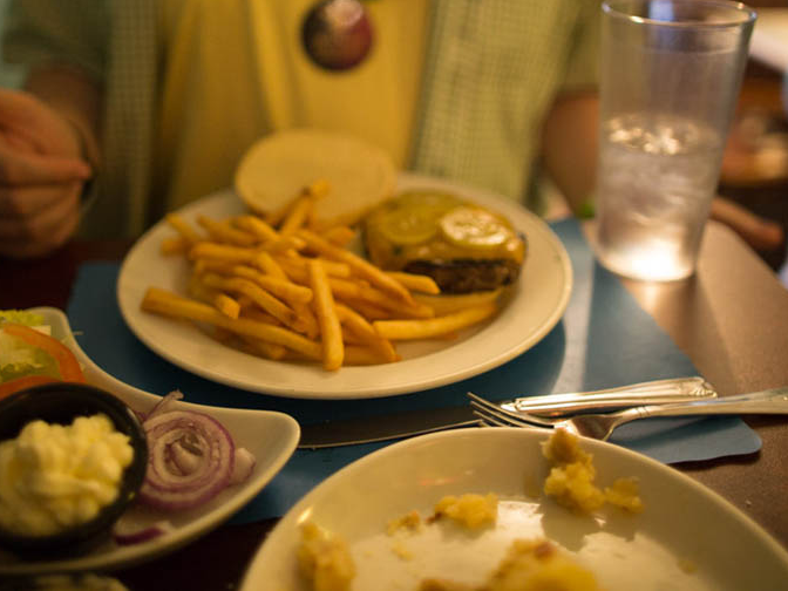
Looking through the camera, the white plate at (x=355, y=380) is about 43.2 cm away.
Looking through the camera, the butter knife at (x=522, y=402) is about 43.1 cm away.
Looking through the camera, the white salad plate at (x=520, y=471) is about 36.9 cm away.
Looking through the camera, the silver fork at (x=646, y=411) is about 41.8 cm away.
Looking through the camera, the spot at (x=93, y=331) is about 50.6 cm away.
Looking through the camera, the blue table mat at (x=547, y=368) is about 47.3 cm away.
